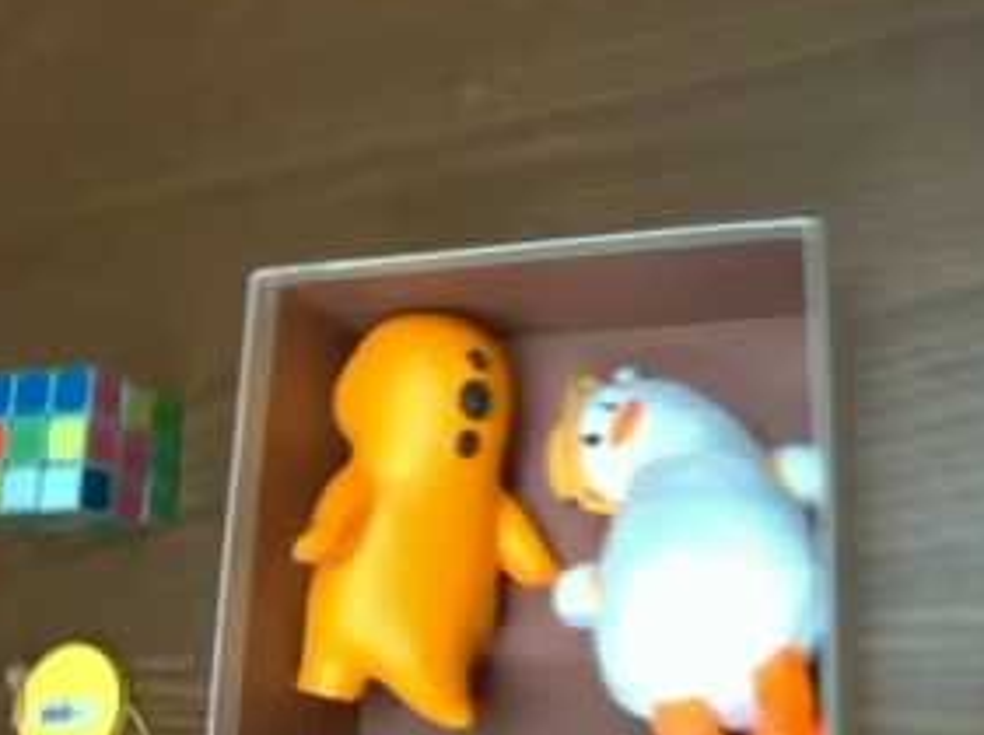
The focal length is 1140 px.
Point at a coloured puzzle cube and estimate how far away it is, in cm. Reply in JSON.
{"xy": [78, 435], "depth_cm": 43.7}
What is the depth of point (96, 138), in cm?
54.5
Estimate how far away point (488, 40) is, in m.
0.49
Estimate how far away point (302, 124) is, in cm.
51.1
